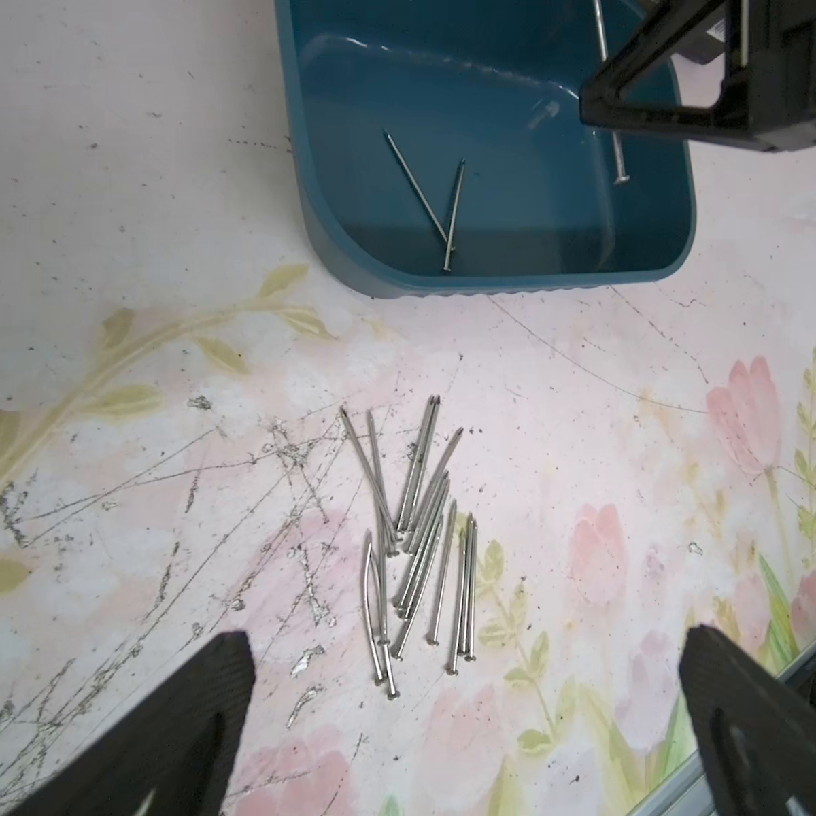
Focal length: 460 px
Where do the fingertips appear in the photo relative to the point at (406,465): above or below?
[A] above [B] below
B
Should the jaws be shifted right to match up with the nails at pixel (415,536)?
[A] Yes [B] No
B
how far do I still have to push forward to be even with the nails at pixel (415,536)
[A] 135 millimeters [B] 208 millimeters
A
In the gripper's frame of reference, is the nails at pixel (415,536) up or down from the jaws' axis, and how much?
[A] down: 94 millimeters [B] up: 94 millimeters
A
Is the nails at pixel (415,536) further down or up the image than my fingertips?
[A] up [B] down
A
